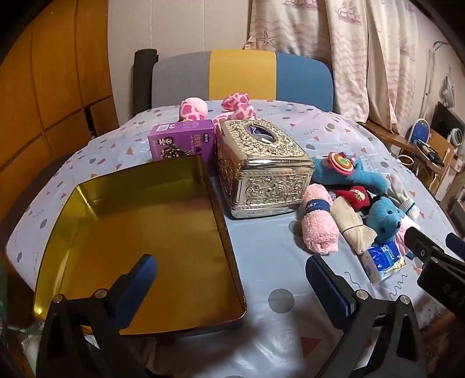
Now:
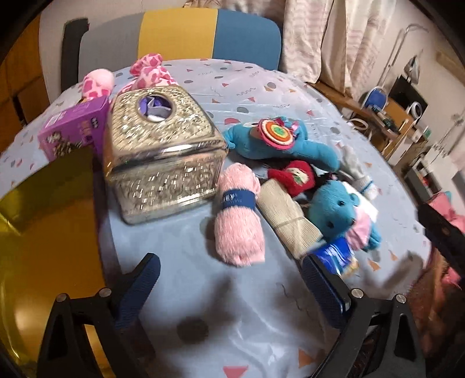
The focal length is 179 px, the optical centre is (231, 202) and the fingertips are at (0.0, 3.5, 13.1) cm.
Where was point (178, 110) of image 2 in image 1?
[279, 138]
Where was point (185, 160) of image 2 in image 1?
[289, 170]
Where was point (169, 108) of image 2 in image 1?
[271, 136]
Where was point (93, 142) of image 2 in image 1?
[201, 154]
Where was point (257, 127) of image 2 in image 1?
[327, 158]
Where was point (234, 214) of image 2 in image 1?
[318, 214]
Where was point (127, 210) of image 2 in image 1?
[240, 203]
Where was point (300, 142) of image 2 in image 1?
[358, 172]
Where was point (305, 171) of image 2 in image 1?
[363, 192]
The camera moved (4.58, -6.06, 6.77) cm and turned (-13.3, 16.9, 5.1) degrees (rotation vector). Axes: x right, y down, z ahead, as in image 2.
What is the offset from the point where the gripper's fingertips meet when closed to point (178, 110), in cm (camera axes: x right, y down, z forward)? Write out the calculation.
Match in image 1: (279, 138)
Lens distortion: too large to triangulate
Depth by eye ≈ 16.7 cm
Right of the camera ≈ -5.6 cm
Down from the camera ≈ -9.9 cm
From the fingertips = (right, down, depth) − fingertips = (-5.6, -9.9, 16.7) − (0.0, 3.5, 13.1) = (-5.6, -13.4, 3.6) cm
Would the fingertips close on that exact spot? no
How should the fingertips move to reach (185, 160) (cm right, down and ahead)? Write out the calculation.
Match in image 1: (289, 170)
Lens distortion: too large to triangulate
Depth by eye ≈ 15.0 cm
Right of the camera ≈ -4.0 cm
Down from the camera ≈ -3.7 cm
From the fingertips = (right, down, depth) − fingertips = (-4.0, -3.7, 15.0) − (0.0, 3.5, 13.1) = (-4.0, -7.2, 1.9) cm
Would the fingertips close on that exact spot? no
